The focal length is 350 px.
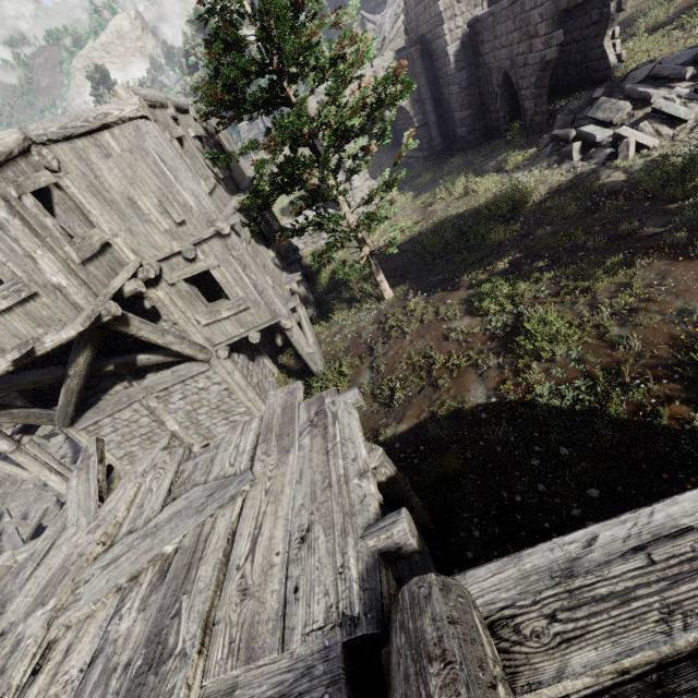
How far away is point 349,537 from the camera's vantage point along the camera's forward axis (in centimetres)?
233

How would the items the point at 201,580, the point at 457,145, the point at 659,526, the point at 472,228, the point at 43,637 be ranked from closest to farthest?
the point at 659,526 → the point at 201,580 → the point at 43,637 → the point at 472,228 → the point at 457,145

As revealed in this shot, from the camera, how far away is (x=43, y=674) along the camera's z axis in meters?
2.46

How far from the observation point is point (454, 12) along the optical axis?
1642 cm

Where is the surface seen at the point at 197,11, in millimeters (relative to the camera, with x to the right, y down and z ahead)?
(-15270, -34124, 35281)

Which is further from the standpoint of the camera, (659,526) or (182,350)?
(182,350)

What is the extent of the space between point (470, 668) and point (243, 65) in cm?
1053

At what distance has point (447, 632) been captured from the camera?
141cm

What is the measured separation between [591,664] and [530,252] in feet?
33.4

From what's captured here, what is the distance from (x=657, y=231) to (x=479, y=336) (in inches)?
175

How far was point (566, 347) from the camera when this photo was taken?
7.09m

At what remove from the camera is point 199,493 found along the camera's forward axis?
131 inches

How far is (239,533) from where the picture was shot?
2742mm

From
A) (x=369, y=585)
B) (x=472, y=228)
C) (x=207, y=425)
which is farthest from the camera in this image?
(x=472, y=228)

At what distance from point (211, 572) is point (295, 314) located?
953 cm

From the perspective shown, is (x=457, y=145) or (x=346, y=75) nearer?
(x=346, y=75)

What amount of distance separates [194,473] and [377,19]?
37337 mm

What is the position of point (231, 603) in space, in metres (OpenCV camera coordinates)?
(-0.75, 1.64, 2.24)

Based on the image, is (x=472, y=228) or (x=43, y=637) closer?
(x=43, y=637)

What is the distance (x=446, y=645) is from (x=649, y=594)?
86 centimetres

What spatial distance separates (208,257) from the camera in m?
8.49

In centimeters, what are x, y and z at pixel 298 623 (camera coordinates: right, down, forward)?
(-29, 156, 198)

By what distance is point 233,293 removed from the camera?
29.8 feet
